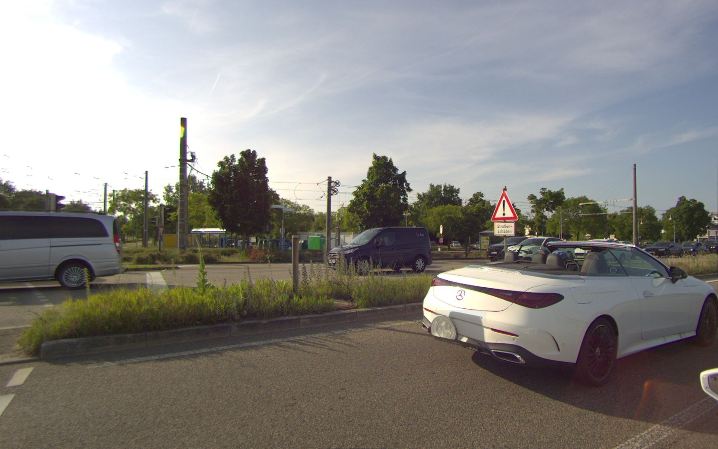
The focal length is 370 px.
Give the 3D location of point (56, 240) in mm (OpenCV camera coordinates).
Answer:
(-7485, 305, 9019)

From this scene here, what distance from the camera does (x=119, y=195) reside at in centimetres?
5493

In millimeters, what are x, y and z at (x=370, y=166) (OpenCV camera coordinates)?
(746, -5118, 32440)

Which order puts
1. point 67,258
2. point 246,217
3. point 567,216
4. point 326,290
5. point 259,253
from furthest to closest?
1. point 567,216
2. point 246,217
3. point 259,253
4. point 67,258
5. point 326,290

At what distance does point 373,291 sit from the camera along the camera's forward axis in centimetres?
667

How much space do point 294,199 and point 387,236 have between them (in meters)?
52.8

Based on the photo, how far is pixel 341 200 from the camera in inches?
3052

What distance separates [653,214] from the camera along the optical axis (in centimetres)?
7788

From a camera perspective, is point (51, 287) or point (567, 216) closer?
point (51, 287)

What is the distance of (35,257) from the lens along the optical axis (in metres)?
8.80

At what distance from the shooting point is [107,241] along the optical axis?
9.60 m

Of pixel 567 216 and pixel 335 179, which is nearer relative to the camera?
pixel 335 179

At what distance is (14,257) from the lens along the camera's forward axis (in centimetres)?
861

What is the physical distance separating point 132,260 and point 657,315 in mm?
11049

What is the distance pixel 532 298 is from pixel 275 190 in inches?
1850

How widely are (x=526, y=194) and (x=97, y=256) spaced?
36.4 meters

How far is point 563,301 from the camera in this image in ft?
11.2

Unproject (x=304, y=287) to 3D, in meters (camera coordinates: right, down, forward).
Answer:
(-0.99, 1.00, 6.37)

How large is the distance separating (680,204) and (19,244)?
212 feet

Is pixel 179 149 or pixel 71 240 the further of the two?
pixel 179 149

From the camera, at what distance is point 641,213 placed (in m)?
75.9

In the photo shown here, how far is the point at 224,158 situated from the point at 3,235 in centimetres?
1976

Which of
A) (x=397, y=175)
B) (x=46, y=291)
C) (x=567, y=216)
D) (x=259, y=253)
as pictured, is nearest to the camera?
(x=46, y=291)
